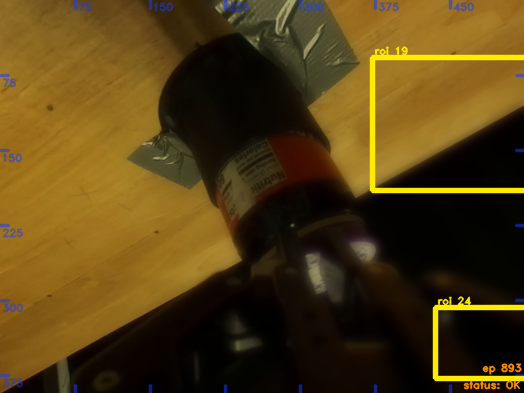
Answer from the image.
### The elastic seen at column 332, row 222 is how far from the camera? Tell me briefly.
Depth: 19 centimetres.

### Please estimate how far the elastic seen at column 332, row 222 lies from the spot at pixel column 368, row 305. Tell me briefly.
They're about 6 centimetres apart.

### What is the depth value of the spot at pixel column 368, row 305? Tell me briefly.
Roughly 12 centimetres.

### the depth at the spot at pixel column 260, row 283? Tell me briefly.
Close to 13 centimetres.

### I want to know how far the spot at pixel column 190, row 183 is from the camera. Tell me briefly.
The camera is 33 centimetres from the spot at pixel column 190, row 183.

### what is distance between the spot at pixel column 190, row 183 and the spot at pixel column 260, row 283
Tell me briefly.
It's about 22 centimetres.

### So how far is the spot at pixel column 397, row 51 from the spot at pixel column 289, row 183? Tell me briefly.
Around 17 centimetres.

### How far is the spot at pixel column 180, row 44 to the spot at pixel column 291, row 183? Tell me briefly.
It's about 11 centimetres.

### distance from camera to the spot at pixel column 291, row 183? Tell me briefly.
Approximately 19 centimetres.

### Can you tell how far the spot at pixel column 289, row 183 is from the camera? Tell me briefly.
Roughly 19 centimetres.

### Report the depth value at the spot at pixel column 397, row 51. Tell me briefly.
About 30 centimetres from the camera.

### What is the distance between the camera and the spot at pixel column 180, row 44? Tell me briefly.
It's roughly 23 centimetres from the lens.

